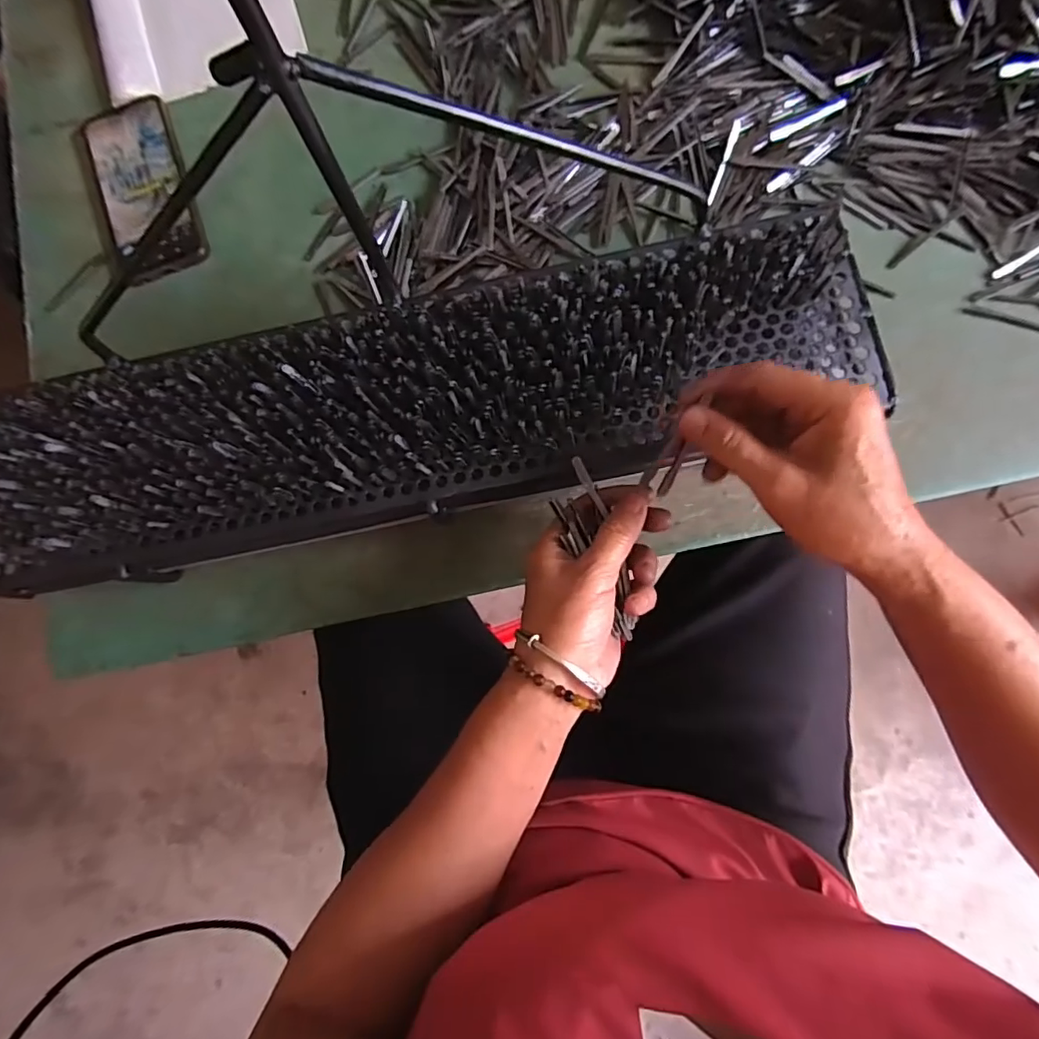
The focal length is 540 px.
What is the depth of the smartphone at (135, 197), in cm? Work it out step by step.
Opposite edges: (116, 107), (167, 275)
Real size parallel to the image plane ≈ 14.8 cm
Size in pixels = √((167 − 116)² + (275 − 107)²) = 176 px
Depth = focal length × real size / size in pixels = 540 × 14.8 / 176 = 45.4 cm
